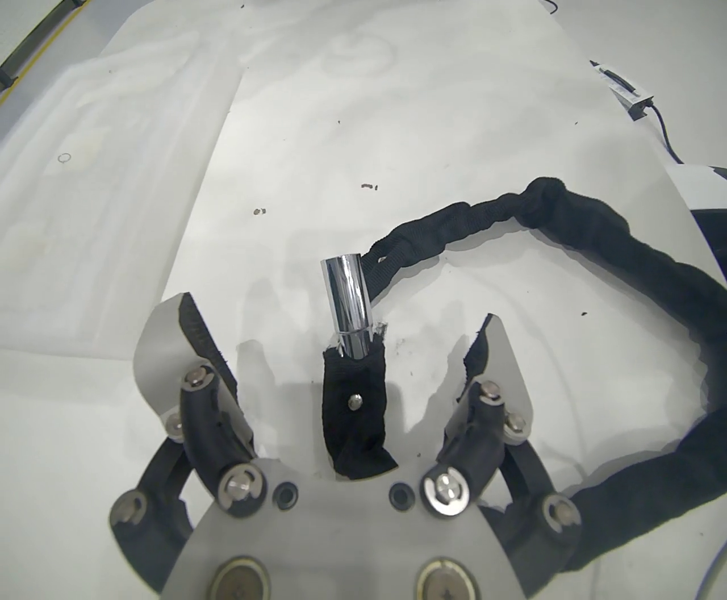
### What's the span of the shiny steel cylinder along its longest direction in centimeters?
Around 4.5 cm.

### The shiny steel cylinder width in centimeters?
Around 1.7 cm.

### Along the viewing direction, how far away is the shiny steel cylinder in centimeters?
Around 11.7 cm.

